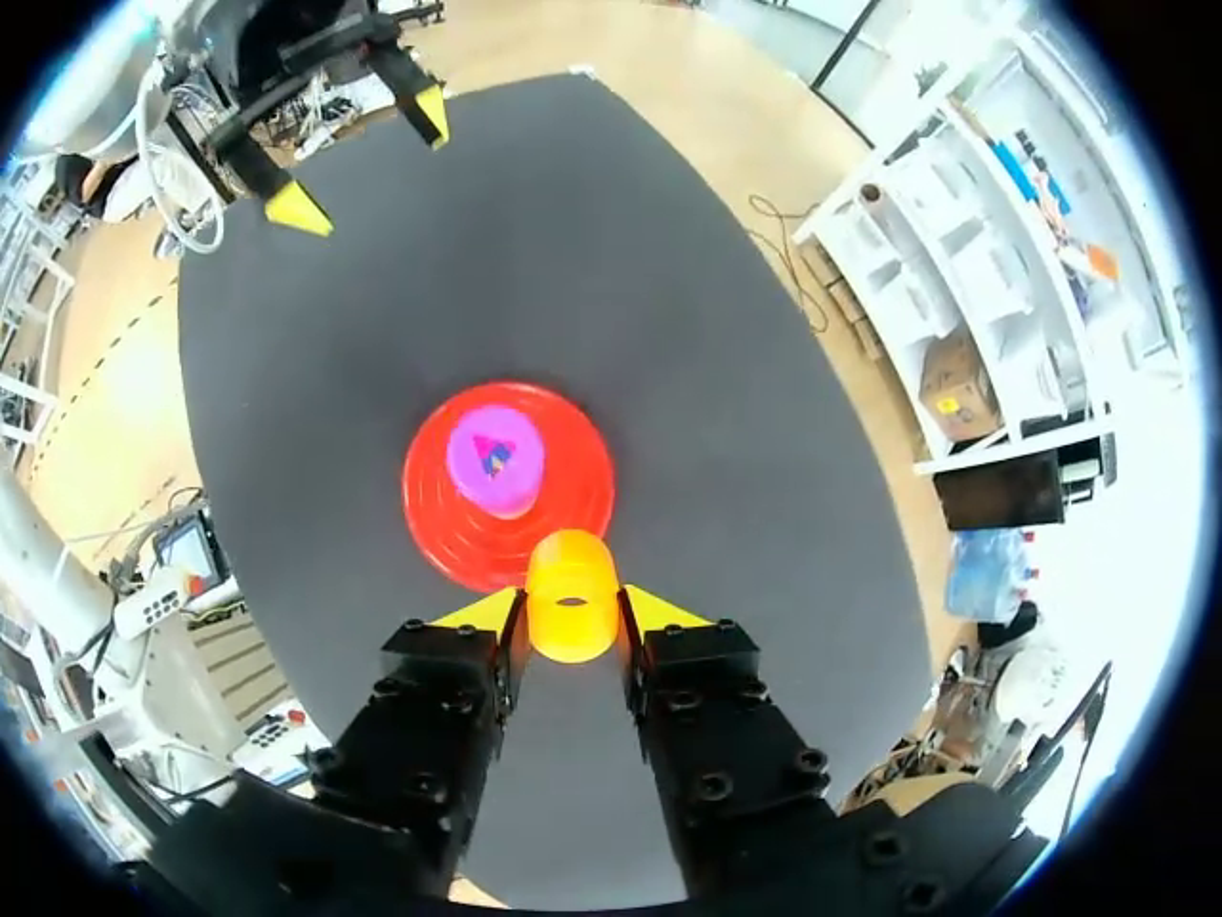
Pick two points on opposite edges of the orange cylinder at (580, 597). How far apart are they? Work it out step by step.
True size ≈ 2.3 cm
Edges: (527, 597), (617, 597)
Apparent size = 617 - 527 = 90 px
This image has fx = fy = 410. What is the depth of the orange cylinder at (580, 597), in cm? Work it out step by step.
Distance from the camera = focal length × true size / apparent size = 410 × 2.3 / 90 = 10.5 cm
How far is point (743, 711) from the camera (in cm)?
6.2
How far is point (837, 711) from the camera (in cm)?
34.4
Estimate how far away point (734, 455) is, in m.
0.365
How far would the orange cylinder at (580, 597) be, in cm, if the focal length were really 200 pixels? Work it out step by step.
Distance from the camera = focal length × true size / apparent size = 200 × 2.3 / 90 = 5.1 cm
